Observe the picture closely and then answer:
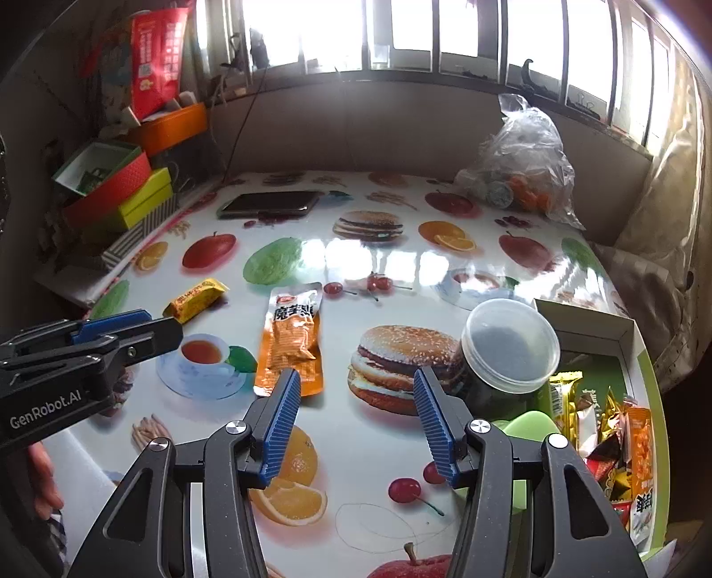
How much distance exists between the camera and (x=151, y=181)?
0.384 meters

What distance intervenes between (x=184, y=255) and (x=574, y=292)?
1.710 feet

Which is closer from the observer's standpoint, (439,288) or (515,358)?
(515,358)

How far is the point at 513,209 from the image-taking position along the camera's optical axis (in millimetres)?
401

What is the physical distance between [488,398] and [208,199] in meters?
0.567

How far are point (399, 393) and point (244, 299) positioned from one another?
0.179m

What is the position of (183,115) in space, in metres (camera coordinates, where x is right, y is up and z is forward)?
(-0.373, 0.406, 0.402)

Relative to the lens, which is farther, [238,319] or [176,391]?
[238,319]

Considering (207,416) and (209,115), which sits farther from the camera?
(209,115)

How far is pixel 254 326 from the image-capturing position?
24.3 cm

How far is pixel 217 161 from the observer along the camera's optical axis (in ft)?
1.824

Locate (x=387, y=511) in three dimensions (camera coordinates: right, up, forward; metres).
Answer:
(0.020, -0.130, 0.134)

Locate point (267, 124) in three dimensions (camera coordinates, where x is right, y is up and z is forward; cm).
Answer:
(-19.5, 39.9, 49.7)

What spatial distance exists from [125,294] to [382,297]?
0.348 meters

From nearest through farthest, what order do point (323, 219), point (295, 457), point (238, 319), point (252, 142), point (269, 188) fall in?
point (295, 457), point (238, 319), point (323, 219), point (269, 188), point (252, 142)

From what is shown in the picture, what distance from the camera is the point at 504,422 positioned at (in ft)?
0.438

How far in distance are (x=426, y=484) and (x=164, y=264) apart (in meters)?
0.403

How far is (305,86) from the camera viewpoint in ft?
1.439

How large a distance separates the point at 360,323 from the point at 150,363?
0.214m

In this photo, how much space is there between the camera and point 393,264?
29.8cm

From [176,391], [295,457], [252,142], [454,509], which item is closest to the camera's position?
[454,509]

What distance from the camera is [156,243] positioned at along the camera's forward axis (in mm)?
366

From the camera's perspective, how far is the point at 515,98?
286mm
